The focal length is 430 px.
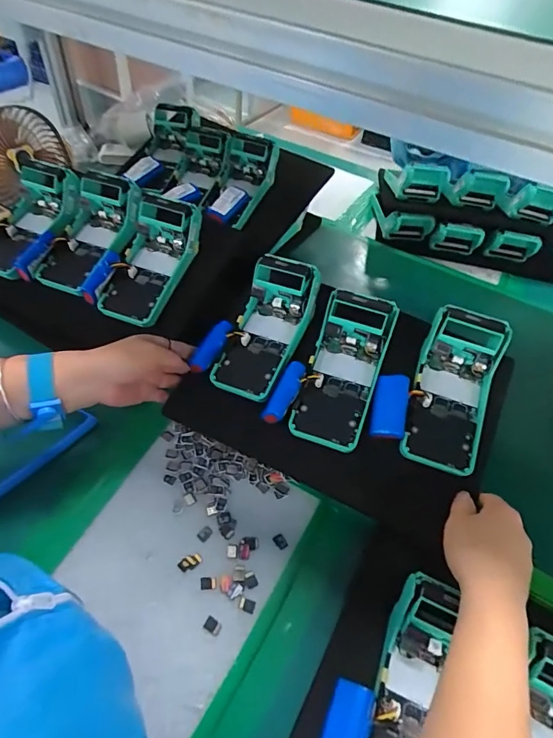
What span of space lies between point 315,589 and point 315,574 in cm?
1.3

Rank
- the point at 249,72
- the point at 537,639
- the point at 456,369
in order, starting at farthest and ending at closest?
1. the point at 456,369
2. the point at 537,639
3. the point at 249,72

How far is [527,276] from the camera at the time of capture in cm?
80.2

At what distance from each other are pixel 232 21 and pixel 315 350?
0.30 m

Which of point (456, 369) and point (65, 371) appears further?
point (456, 369)

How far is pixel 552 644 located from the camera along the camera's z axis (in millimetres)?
343

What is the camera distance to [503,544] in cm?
33.6

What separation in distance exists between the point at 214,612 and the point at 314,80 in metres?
0.43

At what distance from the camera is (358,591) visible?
1.353ft

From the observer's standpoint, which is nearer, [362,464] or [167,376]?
[362,464]

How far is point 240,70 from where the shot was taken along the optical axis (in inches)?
11.01

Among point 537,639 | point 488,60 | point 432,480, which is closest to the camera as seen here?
point 488,60

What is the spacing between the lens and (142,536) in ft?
1.42

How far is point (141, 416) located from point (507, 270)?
70.1 cm

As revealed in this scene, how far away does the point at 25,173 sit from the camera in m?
0.59

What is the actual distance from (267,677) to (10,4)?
1.931 ft

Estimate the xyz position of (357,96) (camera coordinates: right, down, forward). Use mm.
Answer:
(49, -164, 256)

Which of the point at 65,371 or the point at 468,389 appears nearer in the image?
the point at 65,371

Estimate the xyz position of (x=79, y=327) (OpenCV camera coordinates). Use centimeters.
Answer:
(-26.2, -5.6, 56.5)

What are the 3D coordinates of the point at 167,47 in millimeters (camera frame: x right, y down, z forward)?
(-74, -218, 288)

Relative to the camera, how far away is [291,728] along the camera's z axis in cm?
35.5

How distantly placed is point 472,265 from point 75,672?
32.35 inches

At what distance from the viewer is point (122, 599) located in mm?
394
